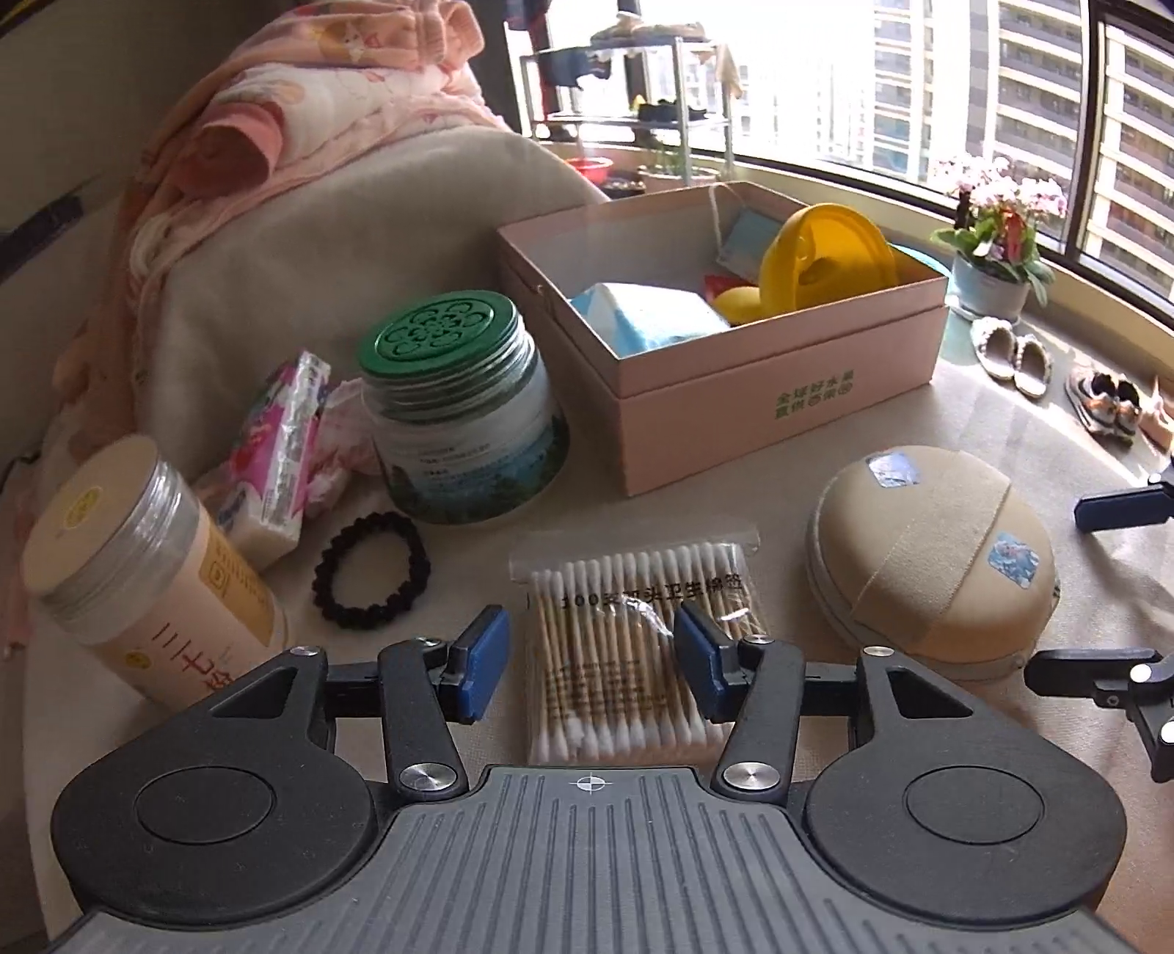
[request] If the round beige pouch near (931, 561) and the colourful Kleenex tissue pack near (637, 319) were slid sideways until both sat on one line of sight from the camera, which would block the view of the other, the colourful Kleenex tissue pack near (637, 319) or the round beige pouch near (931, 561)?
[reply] The round beige pouch
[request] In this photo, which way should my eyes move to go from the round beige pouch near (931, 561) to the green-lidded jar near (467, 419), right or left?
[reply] Left
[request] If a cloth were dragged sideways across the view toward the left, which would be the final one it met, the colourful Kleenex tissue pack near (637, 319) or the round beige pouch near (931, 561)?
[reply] The colourful Kleenex tissue pack
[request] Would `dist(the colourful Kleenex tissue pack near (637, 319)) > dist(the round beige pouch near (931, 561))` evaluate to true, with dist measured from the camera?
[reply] Yes
